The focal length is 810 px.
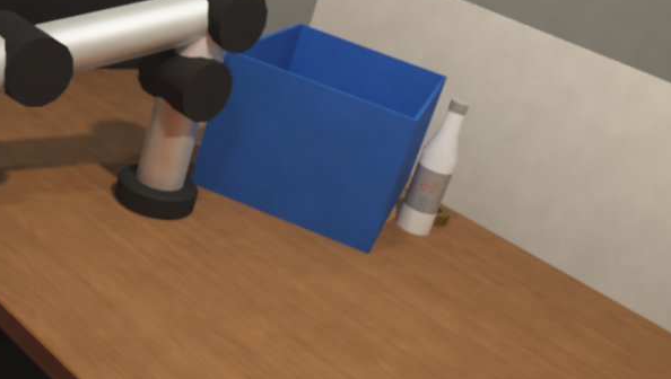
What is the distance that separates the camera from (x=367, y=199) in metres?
1.205

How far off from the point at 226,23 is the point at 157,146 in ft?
0.641

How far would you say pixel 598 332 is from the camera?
1.232 m

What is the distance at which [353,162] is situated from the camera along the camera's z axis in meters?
1.194

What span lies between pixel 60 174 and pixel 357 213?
434 mm

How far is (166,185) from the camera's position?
1125 mm

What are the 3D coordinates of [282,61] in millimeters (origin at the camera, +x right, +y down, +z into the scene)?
(-98, -240, 1516)

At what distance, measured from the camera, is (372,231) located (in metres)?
1.218

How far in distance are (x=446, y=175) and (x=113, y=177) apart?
527mm

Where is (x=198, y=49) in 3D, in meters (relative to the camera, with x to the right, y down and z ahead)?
(-0.180, -0.185, 1.063)

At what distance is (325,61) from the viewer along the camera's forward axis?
5.132 feet

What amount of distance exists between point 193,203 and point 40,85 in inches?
11.58

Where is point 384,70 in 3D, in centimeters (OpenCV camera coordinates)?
(9.3, -22.7, 154.3)

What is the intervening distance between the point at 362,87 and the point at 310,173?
39.9 cm

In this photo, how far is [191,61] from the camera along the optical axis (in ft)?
3.464

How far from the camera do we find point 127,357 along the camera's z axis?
822 millimetres

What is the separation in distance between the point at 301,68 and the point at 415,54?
45.8cm

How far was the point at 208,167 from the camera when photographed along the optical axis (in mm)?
1251
